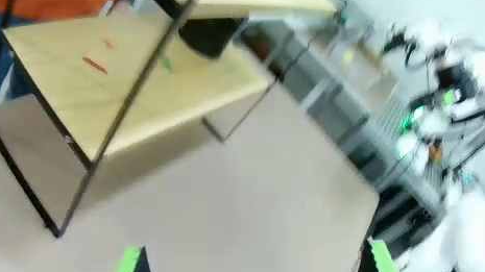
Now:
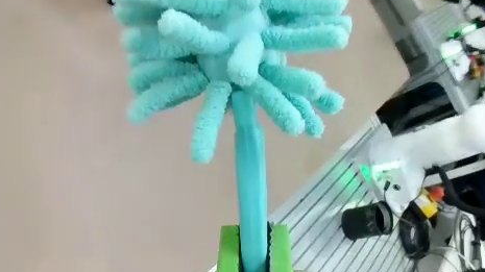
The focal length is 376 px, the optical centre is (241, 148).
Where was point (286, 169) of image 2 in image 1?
out of view
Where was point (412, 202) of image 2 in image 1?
out of view
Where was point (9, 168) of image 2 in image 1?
out of view
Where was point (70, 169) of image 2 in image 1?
out of view
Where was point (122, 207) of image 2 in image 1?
out of view
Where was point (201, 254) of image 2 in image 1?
out of view
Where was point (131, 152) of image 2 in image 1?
out of view
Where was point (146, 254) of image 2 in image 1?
out of view
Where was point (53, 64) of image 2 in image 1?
out of view
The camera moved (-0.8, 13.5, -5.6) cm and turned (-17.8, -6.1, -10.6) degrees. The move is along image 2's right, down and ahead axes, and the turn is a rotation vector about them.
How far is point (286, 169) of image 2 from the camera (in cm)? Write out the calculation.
Same point in image 1: out of view, so can't triangulate
Estimated depth ≈ 62.2 cm
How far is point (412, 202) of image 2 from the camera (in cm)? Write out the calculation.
Same point in image 1: out of view, so can't triangulate
Estimated depth ≈ 104.2 cm
